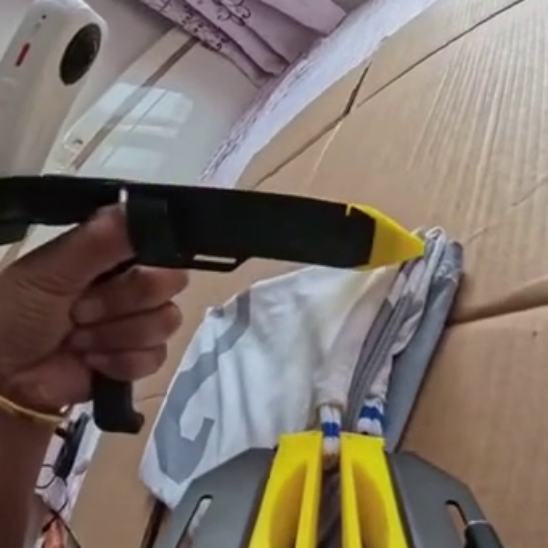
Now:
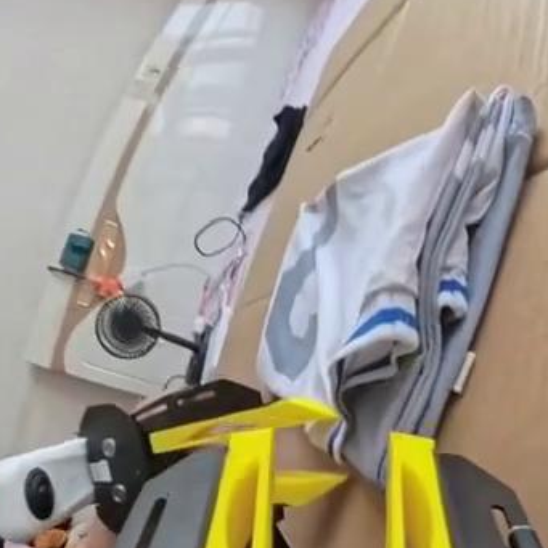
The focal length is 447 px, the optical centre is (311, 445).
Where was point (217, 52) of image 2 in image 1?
[140, 137]
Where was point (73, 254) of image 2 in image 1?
out of view
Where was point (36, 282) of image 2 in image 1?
out of view
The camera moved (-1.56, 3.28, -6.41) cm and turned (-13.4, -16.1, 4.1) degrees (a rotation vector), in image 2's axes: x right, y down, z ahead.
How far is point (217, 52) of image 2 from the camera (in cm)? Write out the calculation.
Match in image 1: (140, 137)
Lens distortion: too large to triangulate
Depth: about 213.4 cm
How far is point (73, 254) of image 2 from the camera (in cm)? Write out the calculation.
Match in image 1: out of view, so can't triangulate
Depth: about 216.3 cm
